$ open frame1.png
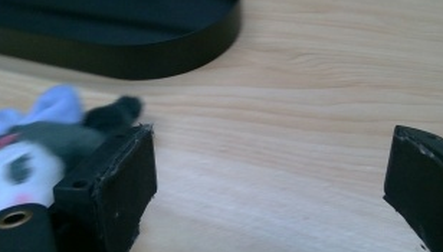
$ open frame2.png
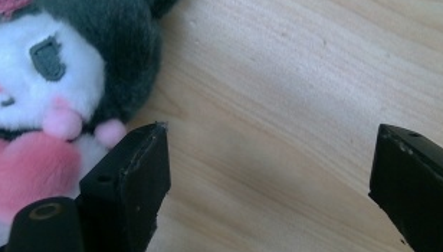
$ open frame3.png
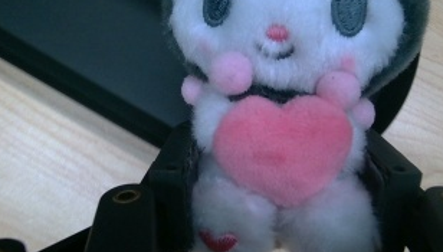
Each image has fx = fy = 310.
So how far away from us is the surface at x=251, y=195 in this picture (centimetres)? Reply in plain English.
The camera is 6.4 cm from the surface at x=251, y=195.
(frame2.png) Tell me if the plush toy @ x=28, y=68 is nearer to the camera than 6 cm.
no
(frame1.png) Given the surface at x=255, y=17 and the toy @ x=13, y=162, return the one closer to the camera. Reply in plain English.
Should be the toy @ x=13, y=162.
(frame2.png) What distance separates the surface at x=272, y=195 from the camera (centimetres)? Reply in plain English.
Looks like 14.0 cm.
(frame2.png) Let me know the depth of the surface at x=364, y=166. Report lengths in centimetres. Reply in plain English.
About 14.4 cm from the camera.
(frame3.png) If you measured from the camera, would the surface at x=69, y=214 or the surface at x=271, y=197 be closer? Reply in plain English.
I'd say the surface at x=271, y=197.
